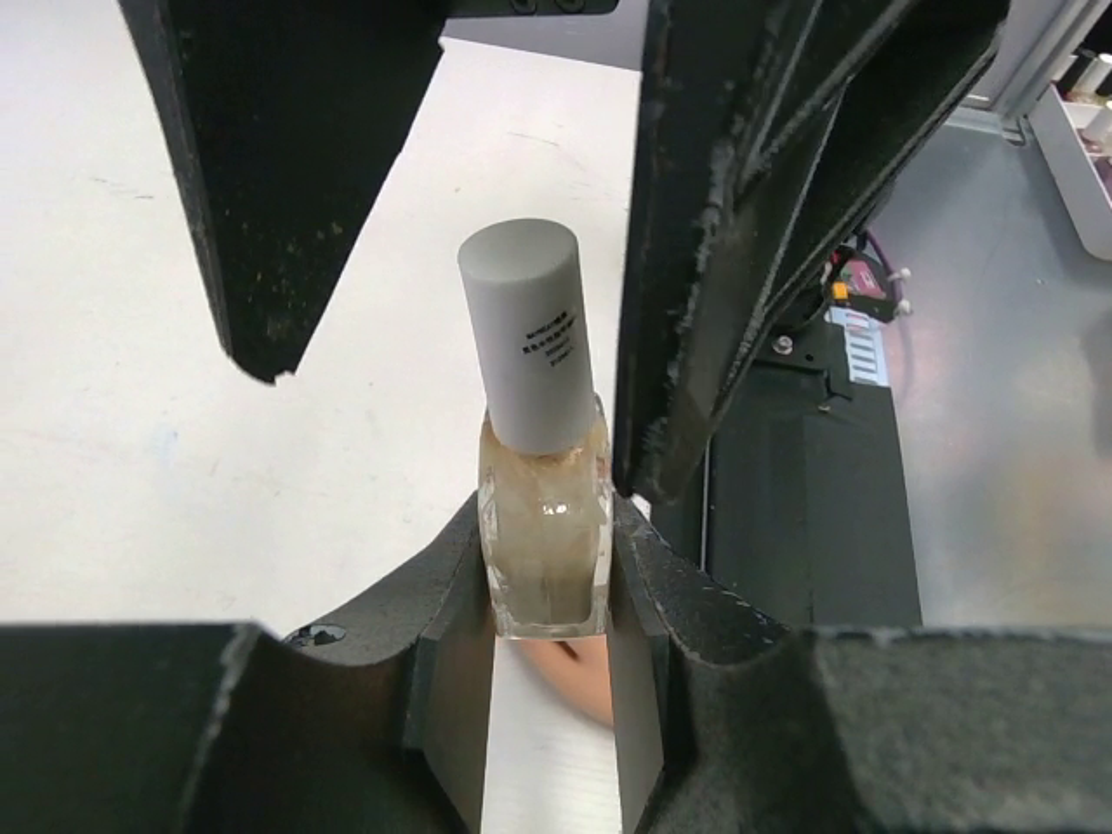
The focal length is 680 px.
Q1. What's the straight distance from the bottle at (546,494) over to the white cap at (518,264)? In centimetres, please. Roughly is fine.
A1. Approx. 4 cm

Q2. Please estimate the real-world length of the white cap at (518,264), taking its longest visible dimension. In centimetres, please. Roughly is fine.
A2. Approx. 4 cm

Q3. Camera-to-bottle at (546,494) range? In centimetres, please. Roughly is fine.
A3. Approx. 11 cm

